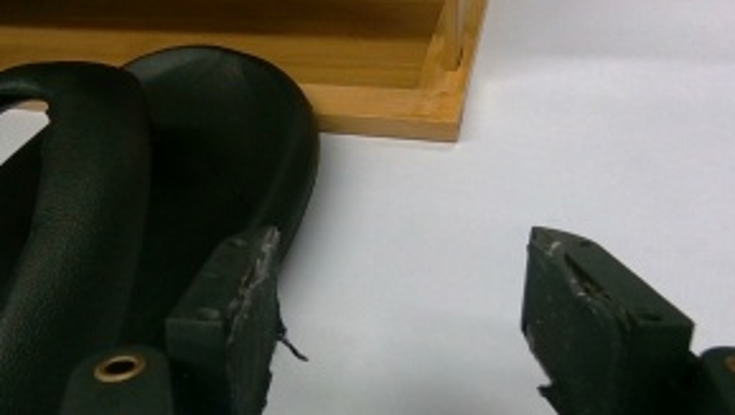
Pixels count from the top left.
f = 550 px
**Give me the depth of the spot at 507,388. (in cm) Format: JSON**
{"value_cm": 14.5}

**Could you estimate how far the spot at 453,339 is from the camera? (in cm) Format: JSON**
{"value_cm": 15.7}

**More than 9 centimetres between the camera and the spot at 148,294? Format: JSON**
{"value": true}

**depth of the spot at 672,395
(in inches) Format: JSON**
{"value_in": 2.7}

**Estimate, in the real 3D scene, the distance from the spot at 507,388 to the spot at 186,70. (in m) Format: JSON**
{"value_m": 0.171}

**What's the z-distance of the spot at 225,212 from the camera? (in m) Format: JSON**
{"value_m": 0.169}

